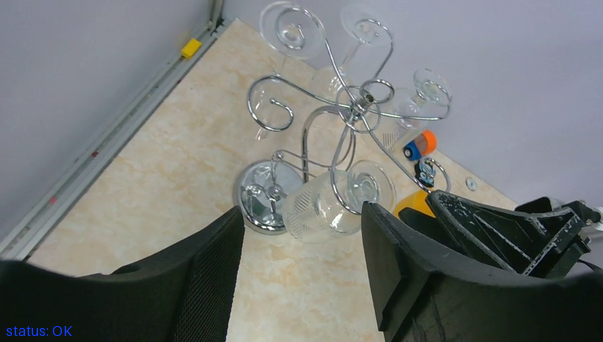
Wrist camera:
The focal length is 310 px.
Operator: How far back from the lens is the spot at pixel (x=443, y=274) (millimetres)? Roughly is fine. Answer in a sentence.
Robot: The camera is separated from the spot at pixel (x=443, y=274) by 64 millimeters.
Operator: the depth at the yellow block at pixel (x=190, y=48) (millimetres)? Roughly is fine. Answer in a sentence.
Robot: The yellow block at pixel (x=190, y=48) is at a depth of 695 millimeters.
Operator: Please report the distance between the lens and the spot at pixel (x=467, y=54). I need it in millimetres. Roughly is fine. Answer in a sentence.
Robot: From the lens, the spot at pixel (x=467, y=54) is about 625 millimeters away.
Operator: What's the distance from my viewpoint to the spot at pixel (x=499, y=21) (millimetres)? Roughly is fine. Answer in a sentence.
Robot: From where the picture was taken, the spot at pixel (x=499, y=21) is about 557 millimeters away.
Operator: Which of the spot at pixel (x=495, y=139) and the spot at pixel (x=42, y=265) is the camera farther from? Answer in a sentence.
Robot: Of the spot at pixel (x=495, y=139) and the spot at pixel (x=42, y=265), the one farther from the camera is the spot at pixel (x=495, y=139).
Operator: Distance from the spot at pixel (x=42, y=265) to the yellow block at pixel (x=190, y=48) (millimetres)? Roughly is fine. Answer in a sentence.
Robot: A string stretched from the yellow block at pixel (x=190, y=48) to the spot at pixel (x=42, y=265) would measure 503 millimeters.
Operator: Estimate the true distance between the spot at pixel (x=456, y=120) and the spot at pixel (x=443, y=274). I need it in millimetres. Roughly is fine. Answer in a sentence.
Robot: Measured in 3D, the distance from the spot at pixel (x=456, y=120) to the spot at pixel (x=443, y=274) is 790 millimeters.
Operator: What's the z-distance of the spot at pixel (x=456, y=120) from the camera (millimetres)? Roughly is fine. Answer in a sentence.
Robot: Measured from the camera, the spot at pixel (x=456, y=120) is 760 millimeters away.
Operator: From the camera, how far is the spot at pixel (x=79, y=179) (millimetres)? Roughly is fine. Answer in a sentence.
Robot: The camera sees the spot at pixel (x=79, y=179) at a depth of 491 millimeters.
